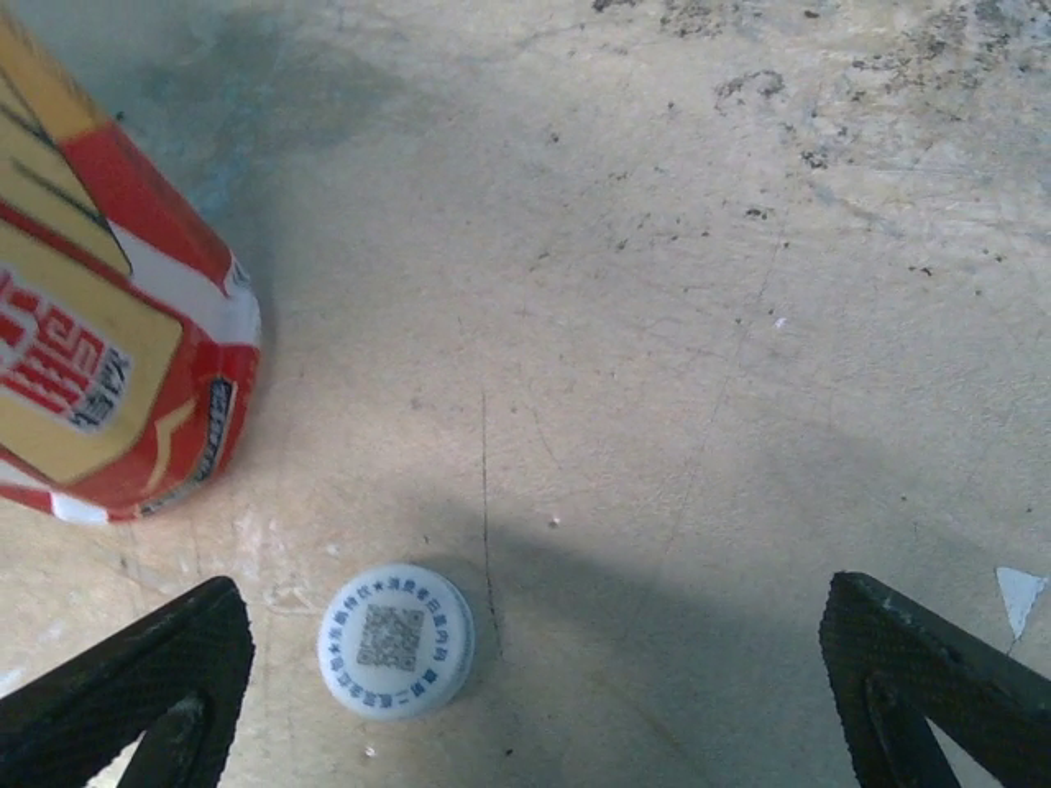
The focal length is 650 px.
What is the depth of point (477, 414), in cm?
15.6
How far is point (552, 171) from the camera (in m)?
0.184
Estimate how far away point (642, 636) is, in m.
0.134
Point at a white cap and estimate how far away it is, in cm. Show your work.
Location: (396, 639)
Edges: (317, 642), (473, 642)
Apparent size = 473 − 317 = 156 px
Real size ≈ 3.1 cm
Distance from the camera = focal length × real size ÷ apparent size = 650 × 3.1 ÷ 156 = 12.9 cm
